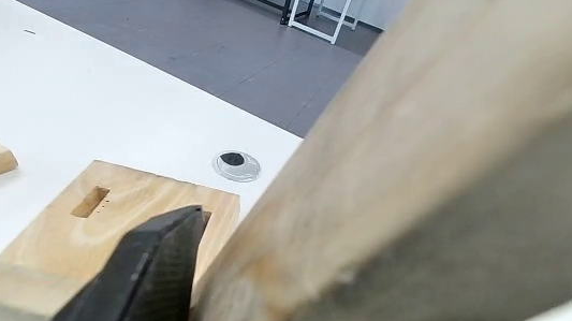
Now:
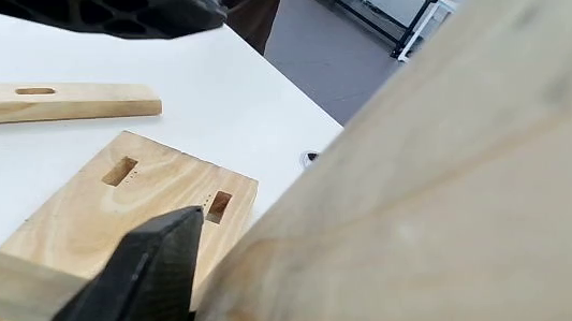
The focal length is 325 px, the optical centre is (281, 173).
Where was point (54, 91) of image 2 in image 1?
out of view
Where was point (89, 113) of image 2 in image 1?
out of view
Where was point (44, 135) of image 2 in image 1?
out of view
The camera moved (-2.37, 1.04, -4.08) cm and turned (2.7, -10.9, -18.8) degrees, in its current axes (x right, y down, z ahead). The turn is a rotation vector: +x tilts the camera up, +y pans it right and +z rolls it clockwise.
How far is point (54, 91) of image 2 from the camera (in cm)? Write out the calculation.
Same point in image 1: out of view, so can't triangulate
Depth by eye ≈ 28.8 cm
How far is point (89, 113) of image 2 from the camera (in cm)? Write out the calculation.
Same point in image 1: out of view, so can't triangulate
Depth by eye ≈ 29.5 cm
